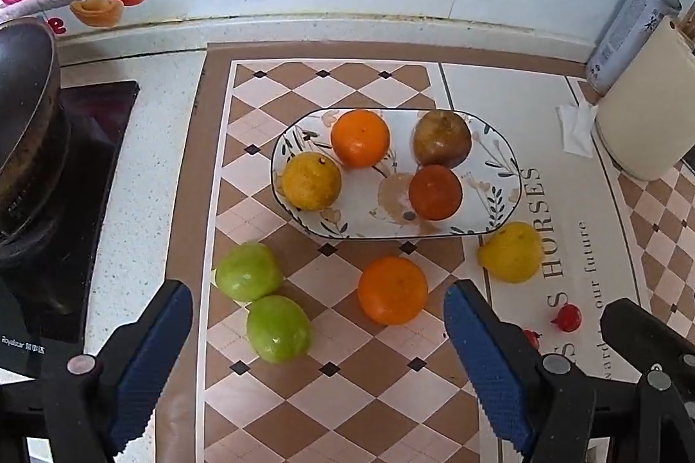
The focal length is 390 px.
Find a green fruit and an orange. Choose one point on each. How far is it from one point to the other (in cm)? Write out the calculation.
Green fruit: at (279, 330), depth ≈ 30.5 cm
Orange: at (393, 286), depth ≈ 32.6 cm
Offset in the image plane ≈ 10.2 cm
Depth offset = 32.6 - 30.5 = 2.1 cm
Total distance = sqrt(offset in the image plane^2 + depth offset^2) = sqrt(10.2^2 + 2.1^2) = 10.4 cm
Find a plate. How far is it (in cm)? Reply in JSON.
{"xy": [371, 208], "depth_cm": 40.7}
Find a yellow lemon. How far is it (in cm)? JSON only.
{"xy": [511, 255], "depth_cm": 33.5}
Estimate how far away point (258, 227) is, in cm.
40.4
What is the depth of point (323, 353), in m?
0.342
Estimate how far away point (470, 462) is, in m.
0.282
